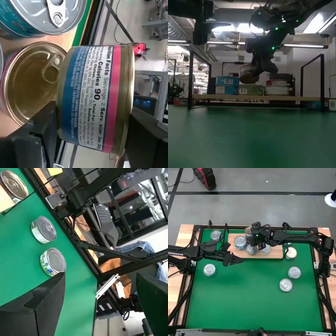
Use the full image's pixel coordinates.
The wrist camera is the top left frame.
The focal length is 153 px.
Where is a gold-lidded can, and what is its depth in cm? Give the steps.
Location: (33, 81)
Edge pixels: (17, 124), (41, 41)
Span in the image = sqrt((41 - 17)^2 + (124 - 41)^2) = 86 px
Real span: about 7.8 cm
Distance = focal length * real span / span in the image = 153 * 7.8 / 86 = 13.9 cm
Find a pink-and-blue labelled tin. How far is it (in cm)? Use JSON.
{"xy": [96, 97], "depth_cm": 8.6}
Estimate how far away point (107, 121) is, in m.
0.086
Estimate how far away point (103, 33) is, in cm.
187.5
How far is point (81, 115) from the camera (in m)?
0.089
